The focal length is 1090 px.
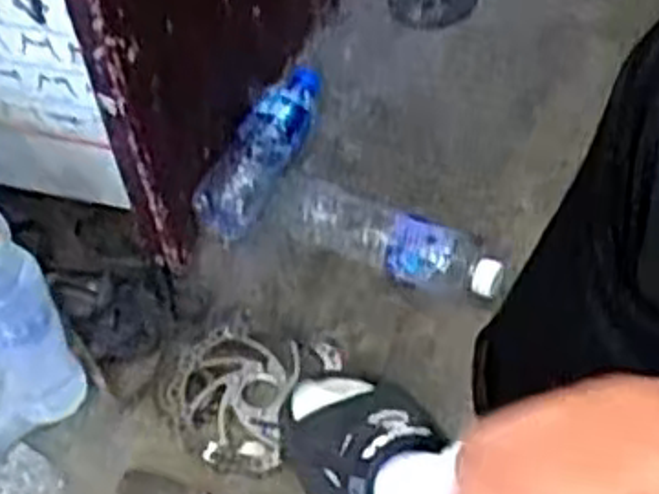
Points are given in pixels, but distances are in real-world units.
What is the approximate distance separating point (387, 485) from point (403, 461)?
0.02 m

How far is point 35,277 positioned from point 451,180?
0.45m

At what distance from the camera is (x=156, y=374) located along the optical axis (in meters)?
0.98

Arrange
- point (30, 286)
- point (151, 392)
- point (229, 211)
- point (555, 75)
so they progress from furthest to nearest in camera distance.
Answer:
point (555, 75)
point (229, 211)
point (151, 392)
point (30, 286)

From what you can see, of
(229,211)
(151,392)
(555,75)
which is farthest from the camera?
(555,75)

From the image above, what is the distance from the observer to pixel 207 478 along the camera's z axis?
0.91m

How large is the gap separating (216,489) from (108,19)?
15.04 inches

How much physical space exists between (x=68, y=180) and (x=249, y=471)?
14.71 inches

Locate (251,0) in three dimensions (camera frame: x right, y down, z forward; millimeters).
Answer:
(-81, -257, 1146)

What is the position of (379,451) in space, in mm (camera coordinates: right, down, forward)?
(37, 149, 800)

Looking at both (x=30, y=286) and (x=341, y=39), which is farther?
(x=341, y=39)

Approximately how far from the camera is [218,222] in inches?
42.57

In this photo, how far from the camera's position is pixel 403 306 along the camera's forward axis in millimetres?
1006

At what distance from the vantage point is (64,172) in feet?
3.60

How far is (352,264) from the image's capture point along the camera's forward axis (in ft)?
3.37

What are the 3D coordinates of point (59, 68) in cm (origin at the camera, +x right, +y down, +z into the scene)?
(-23.6, -15.7, 97.6)

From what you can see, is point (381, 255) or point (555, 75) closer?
point (381, 255)

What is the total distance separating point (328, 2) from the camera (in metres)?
1.25

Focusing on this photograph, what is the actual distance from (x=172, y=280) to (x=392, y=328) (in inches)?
8.50

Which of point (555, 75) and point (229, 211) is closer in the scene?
point (229, 211)

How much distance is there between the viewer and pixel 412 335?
1.00 meters

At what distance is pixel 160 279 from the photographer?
1050 millimetres

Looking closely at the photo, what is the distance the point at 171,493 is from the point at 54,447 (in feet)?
0.40
